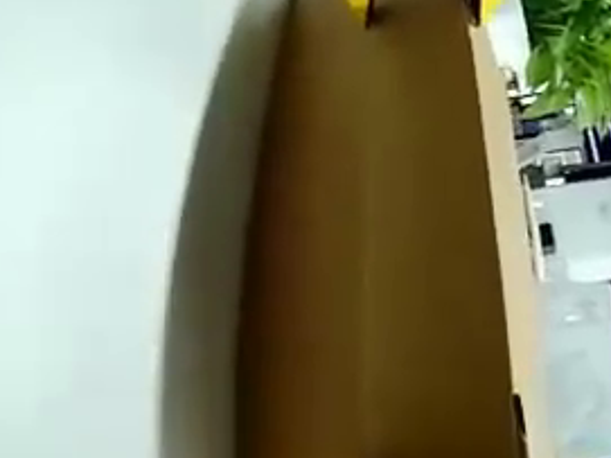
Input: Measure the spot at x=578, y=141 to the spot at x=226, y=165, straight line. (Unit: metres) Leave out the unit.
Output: 5.214
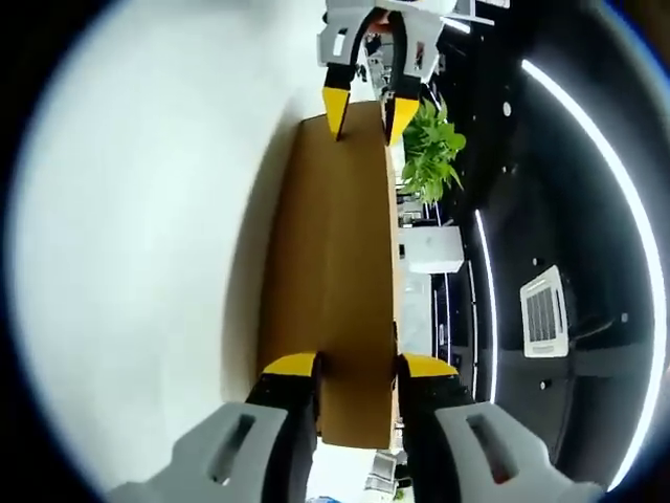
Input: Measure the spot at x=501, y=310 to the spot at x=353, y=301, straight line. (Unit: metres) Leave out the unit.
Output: 3.808
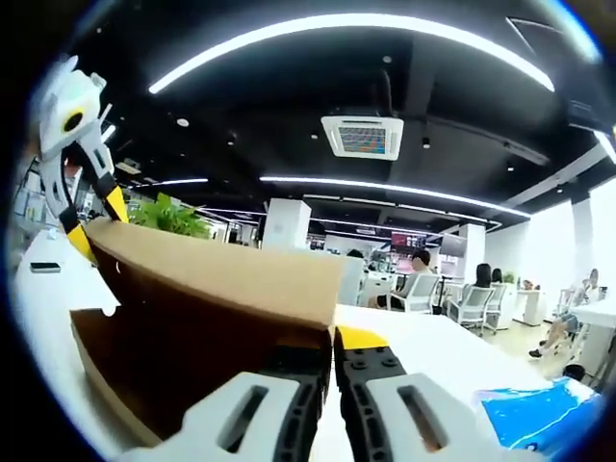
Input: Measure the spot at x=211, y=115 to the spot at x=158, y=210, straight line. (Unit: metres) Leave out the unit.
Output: 2.643
